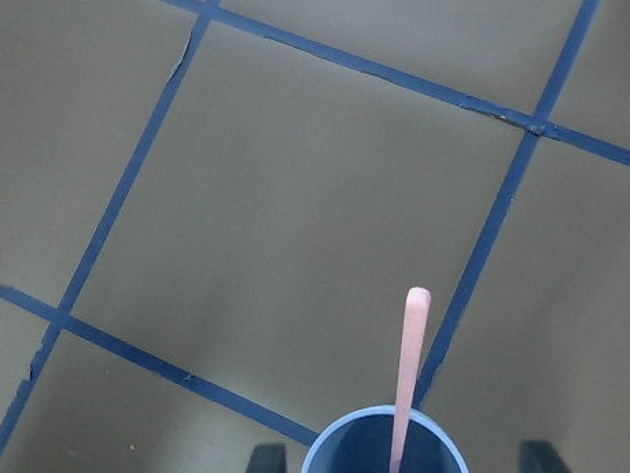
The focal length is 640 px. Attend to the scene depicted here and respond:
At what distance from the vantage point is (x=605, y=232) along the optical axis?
380 mm

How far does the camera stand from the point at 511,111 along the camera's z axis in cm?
40.5

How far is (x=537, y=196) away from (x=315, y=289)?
152 mm

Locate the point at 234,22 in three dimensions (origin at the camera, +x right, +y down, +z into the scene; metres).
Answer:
(-0.057, -0.151, 0.456)

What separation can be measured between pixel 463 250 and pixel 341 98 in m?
0.131

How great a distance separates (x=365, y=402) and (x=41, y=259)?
0.244m

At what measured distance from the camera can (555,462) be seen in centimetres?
13.7

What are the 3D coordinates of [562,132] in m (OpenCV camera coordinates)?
(0.156, -0.066, 0.396)

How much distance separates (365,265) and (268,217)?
7.3 cm

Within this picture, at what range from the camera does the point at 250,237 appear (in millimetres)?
426

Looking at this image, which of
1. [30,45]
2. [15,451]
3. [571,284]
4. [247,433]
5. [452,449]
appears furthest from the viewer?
[30,45]

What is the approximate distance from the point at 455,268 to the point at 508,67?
0.446ft

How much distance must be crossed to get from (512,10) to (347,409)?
0.280 metres

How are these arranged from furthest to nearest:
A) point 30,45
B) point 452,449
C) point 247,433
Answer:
1. point 30,45
2. point 247,433
3. point 452,449

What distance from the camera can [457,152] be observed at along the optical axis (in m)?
0.407

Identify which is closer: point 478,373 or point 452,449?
point 452,449

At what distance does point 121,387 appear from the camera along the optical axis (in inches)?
16.74

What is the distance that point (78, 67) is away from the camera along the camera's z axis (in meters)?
0.475

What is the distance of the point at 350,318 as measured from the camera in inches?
15.85

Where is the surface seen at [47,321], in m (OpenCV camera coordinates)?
(-0.181, 0.058, 0.444)

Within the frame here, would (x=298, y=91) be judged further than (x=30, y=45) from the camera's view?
No

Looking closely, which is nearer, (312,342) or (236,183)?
(312,342)

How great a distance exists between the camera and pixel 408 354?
236 mm
